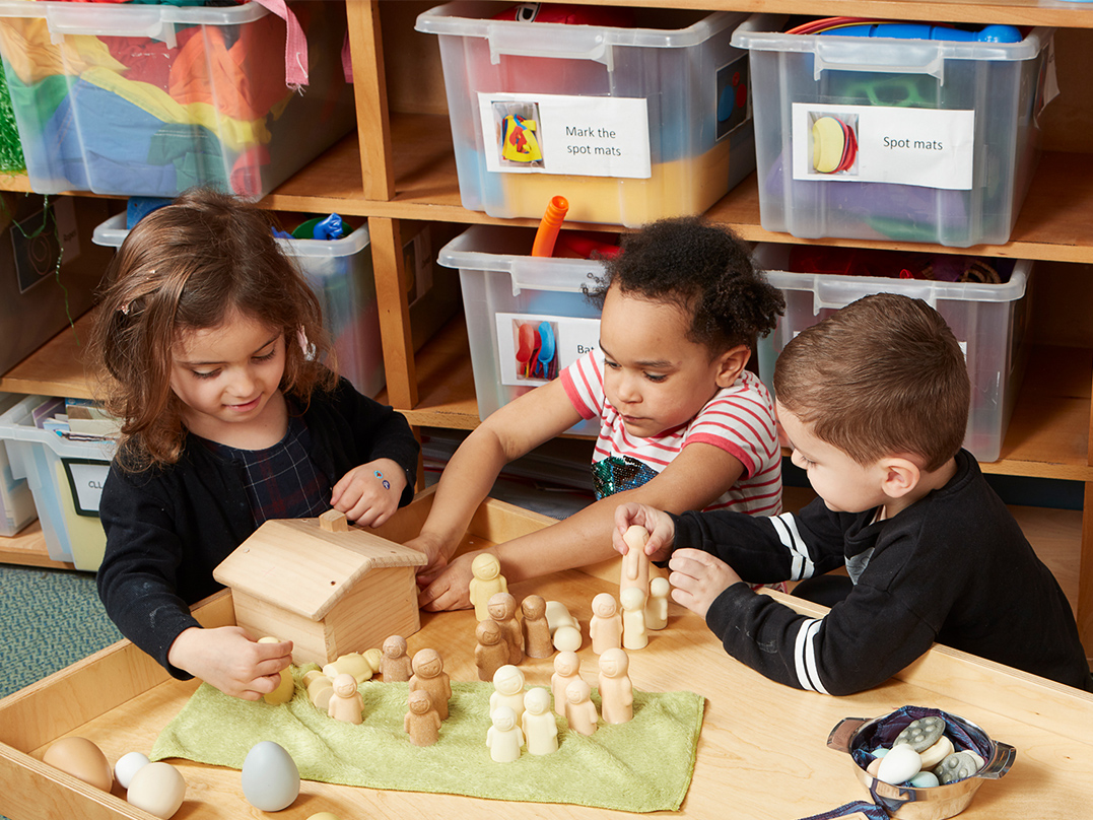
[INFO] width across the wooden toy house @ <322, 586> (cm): 18.8
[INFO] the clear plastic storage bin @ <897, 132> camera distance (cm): 221.9
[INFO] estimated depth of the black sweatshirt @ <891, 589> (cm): 176.9
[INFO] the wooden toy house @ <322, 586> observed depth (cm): 183.6
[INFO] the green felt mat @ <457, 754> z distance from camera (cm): 173.9
